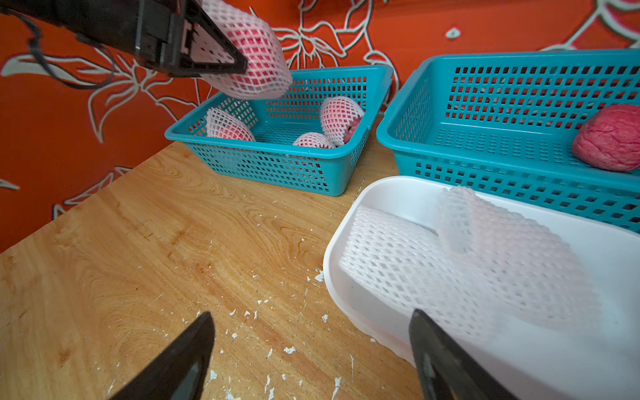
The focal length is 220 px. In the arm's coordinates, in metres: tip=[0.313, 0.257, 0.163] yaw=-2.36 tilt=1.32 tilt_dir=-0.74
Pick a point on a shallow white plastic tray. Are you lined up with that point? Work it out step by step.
Shallow white plastic tray: at (547, 364)
Spot straight below the gripper: (345, 395)
Gap right in the image ≈ 0.163 m
Gap up in the image ≈ 0.015 m
Image right, in the arm's axes = (cos(yaw), sin(yaw)) = (cos(-2.36), sin(-2.36)) = (-0.710, -0.704)
Image up, in the arm's axes = (-sin(yaw), cos(yaw)) = (0.704, -0.710)
Move = gap right × image right + gap up × image up = 0.163 × (-0.710, -0.704) + 0.015 × (0.704, -0.710) = (-0.105, -0.125) m
Target = tip + move = (0.313, 0.257) + (-0.105, -0.125) = (0.208, 0.132) m
Distance to move = √((-0.105)² + (-0.125)²) = 0.163 m
Lined up (within 0.02 m)? 0.163 ≥ 0.02, so no
